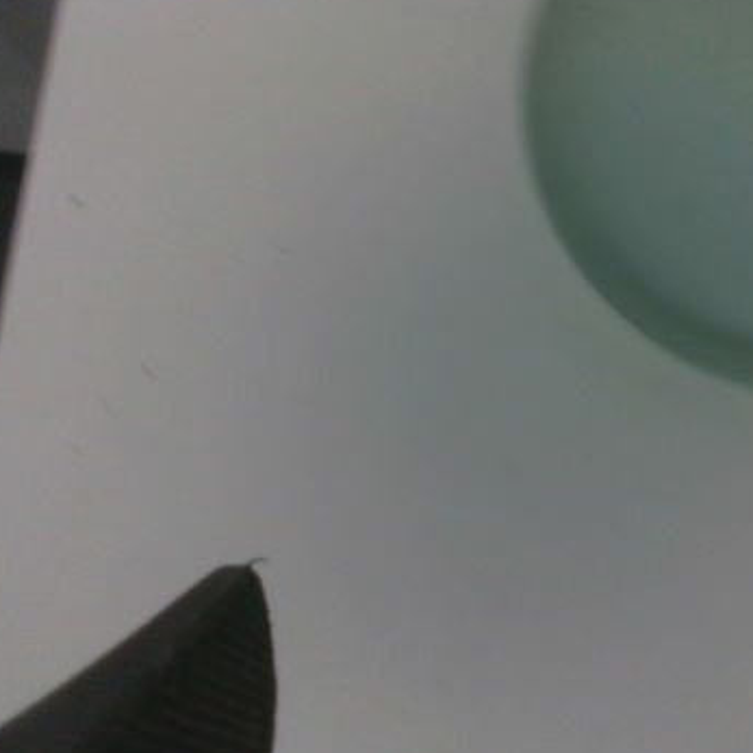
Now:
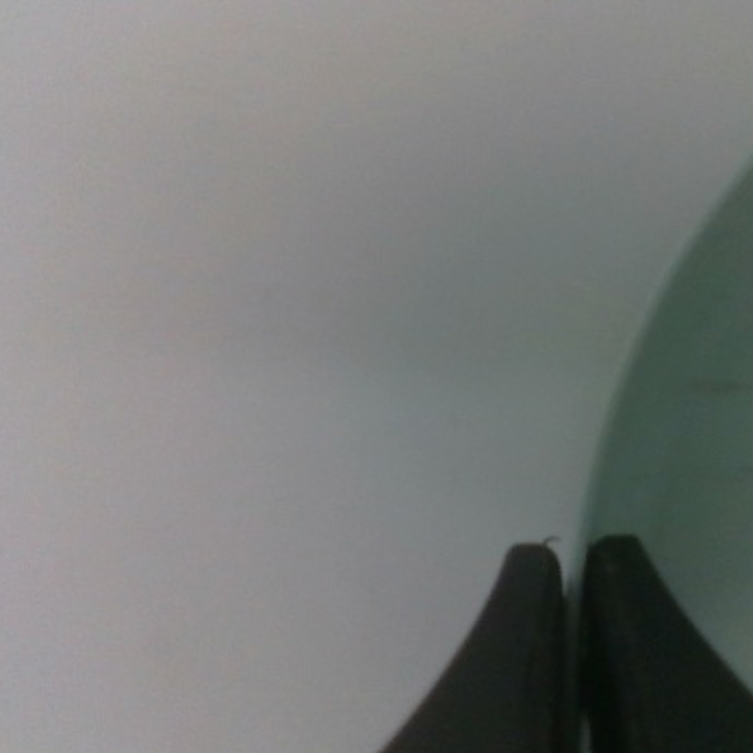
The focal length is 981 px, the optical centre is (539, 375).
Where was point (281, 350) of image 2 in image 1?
out of view
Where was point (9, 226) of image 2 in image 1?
out of view
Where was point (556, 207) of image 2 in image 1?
out of view
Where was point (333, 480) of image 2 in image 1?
[426, 32]
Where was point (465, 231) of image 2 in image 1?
out of view
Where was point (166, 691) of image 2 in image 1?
[353, 108]
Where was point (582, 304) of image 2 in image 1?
out of view
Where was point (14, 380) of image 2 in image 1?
out of view
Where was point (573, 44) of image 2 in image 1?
out of view
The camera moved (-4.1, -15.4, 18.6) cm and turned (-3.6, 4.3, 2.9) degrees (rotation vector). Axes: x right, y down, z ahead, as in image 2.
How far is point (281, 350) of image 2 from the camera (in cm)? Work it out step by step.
Match in image 1: out of view, so can't triangulate
Depth ~ 14.6 cm
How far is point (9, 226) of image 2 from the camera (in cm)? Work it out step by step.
Match in image 1: out of view, so can't triangulate
Depth ~ 14.3 cm
